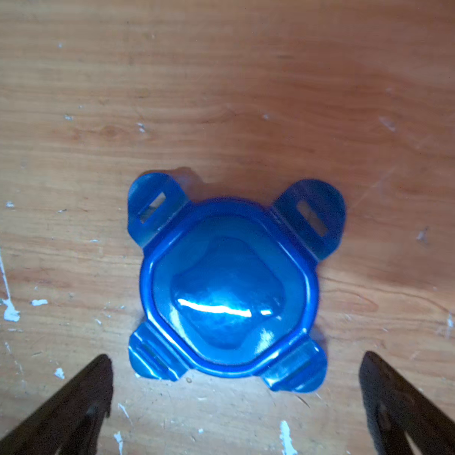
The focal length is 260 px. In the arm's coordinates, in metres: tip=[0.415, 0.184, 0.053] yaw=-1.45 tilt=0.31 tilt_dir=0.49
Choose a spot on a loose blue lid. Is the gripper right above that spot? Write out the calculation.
Loose blue lid: at (228, 291)
Where the gripper would land: (245, 325)
Gap right in the image ≈ -0.009 m
Gap up in the image ≈ 0.016 m
Image right, in the arm's axes = (cos(yaw), sin(yaw)) = (cos(-1.45), sin(-1.45)) = (0.121, -0.993)
Image up, in the arm's axes = (-sin(yaw), cos(yaw)) = (0.993, 0.121)
Move = gap right × image right + gap up × image up = -0.009 × (0.121, -0.993) + 0.016 × (0.993, 0.121) = (0.015, 0.011) m
Target = tip + move = (0.415, 0.184) + (0.015, 0.011) = (0.430, 0.195) m
Length of the move = √(0.015² + 0.011²) = 0.019 m
Lined up (within 0.02 m)? 0.019 < 0.02, so yes
